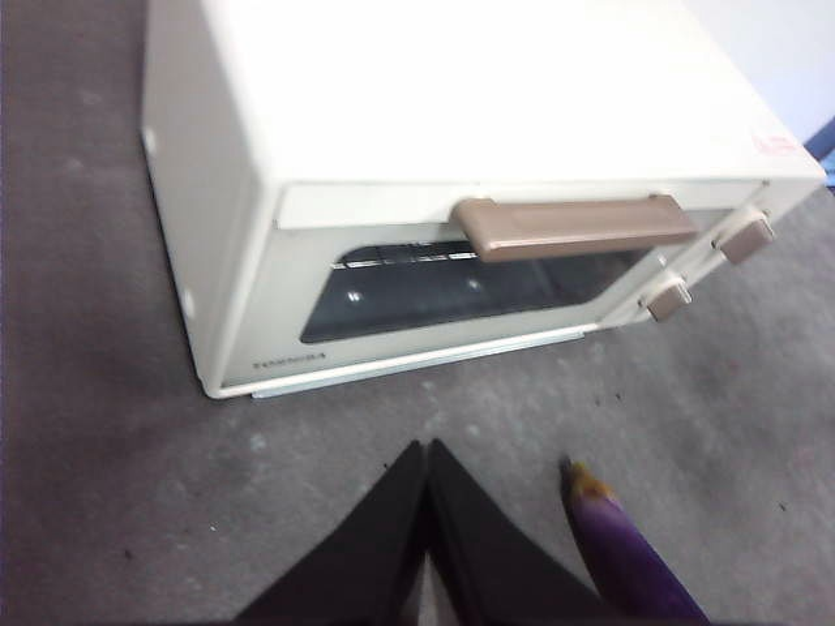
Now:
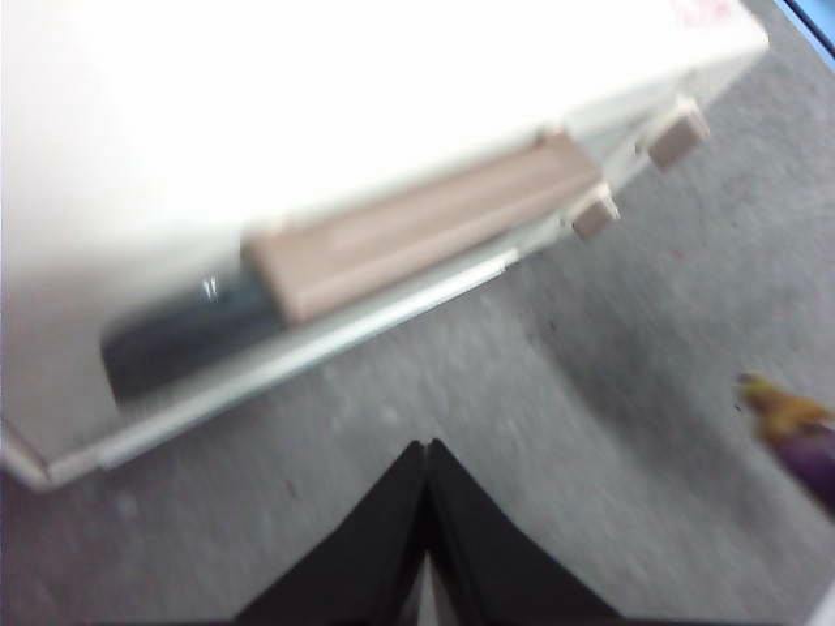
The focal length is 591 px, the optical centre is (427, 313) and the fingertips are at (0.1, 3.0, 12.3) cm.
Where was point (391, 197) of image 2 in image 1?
[551, 203]
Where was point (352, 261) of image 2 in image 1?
[525, 230]
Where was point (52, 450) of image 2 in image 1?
[236, 368]
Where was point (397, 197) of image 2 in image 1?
[555, 204]
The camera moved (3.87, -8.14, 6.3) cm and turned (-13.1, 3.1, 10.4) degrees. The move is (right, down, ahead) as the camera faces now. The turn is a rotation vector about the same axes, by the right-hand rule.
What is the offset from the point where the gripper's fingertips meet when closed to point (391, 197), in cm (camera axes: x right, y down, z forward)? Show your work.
Match in image 1: (551, 203)
Lens distortion: small
Without the rotation = (551, 203) rotated by (13.1, -3.1, -10.4) degrees = (490, 37)
Parallax in y = 37 - 197 = -160 px
Pixels from centre = 37 - 313 = -276 px
Depth = (focal length · move down - pixels from centre · move ahead) / parallax = (591 · (-8.14) - (-276) · 6.3) / (-160) = (-4810.74 - (-1738.8)) / (-160) = -3071.94 / (-160) = 19.2 cm
Right of the camera = (x - centre x) · depth / focal length = (391 - 427) · 19.2 / 591 = -1.2 cm
Down from the camera = (y - centre y) · depth / focal length = (197 - 313) · 19.2 / 591 = -3.8 cm
Offset = (right, down, depth) - fingertips = (-1.2, -3.8, 19.2) - (0.1, 3.0, 12.3) = (-1.3, -6.8, 6.9) cm
Would closing now pinch that exact spot? no
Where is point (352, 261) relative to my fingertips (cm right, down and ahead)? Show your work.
Match in image 1: (525, 230)
Lens distortion: small
Without the rotation = (525, 230) rotated by (13.1, -3.1, -10.4) degrees = (467, 72)
Parallax in y = 72 - 261 = -189 px
Pixels from centre = 72 - 313 = -241 px
Depth = (focal length · move down - pixels from centre · move ahead) / parallax = (591 · (-8.14) - (-241) · 6.3) / (-189) = (-4810.74 - (-1518.3)) / (-189) = -3292.44 / (-189) = 17.4 cm
Right of the camera = (x - centre x) · depth / focal length = (352 - 427) · 17.4 / 591 = -2.2 cm
Down from the camera = (y - centre y) · depth / focal length = (261 - 313) · 17.4 / 591 = -1.5 cm
Offset = (right, down, depth) - fingertips = (-2.2, -1.5, 17.4) - (0.1, 3.0, 12.3) = (-2.3, -4.5, 5.1) cm
Would closing now pinch that exact spot? no
